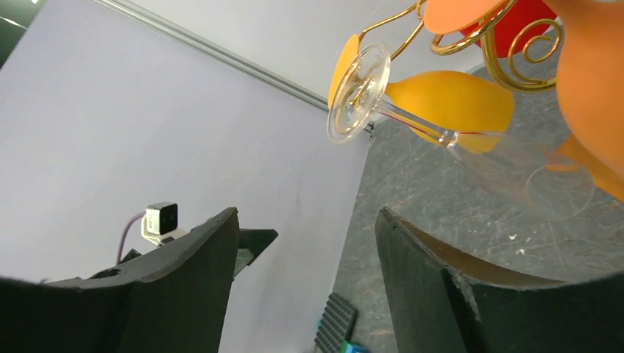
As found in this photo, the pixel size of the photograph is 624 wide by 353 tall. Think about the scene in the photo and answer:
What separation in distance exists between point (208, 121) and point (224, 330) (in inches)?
22.07

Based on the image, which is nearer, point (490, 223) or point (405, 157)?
point (490, 223)

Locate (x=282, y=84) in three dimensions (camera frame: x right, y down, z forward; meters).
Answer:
(-0.083, -0.279, 0.957)

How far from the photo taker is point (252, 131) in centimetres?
92.4

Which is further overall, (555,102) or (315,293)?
(315,293)

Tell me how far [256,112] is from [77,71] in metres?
0.450

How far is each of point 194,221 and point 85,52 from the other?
503mm

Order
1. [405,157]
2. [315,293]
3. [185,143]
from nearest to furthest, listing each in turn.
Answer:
1. [405,157]
2. [185,143]
3. [315,293]

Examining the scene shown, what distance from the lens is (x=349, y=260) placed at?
83.4cm

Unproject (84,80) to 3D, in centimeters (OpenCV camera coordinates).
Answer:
(-56.0, -24.1, 78.0)

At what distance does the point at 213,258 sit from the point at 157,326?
0.038m

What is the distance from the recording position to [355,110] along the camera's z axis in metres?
0.212

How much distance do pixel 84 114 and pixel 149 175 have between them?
20.9 centimetres

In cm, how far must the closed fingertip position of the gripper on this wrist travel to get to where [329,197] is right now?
84.2

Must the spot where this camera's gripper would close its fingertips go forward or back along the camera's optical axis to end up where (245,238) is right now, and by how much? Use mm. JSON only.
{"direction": "forward", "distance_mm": 345}

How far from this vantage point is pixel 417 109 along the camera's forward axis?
31.2 centimetres

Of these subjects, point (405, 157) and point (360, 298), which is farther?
point (405, 157)

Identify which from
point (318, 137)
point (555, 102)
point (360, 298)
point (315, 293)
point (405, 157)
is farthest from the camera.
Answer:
point (318, 137)

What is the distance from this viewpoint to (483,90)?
0.307 meters

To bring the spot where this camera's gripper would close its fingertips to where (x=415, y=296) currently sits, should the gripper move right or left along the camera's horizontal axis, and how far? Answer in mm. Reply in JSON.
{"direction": "right", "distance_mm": 33}

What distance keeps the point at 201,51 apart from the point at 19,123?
1.516ft

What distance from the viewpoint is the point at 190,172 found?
0.846 meters

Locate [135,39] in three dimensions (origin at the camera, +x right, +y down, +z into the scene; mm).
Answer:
(-464, -366, 835)

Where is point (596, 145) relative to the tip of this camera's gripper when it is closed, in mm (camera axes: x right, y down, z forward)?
(153, -33, 17)

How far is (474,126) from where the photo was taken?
1.009ft

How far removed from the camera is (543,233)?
0.408m

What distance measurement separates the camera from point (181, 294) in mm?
82
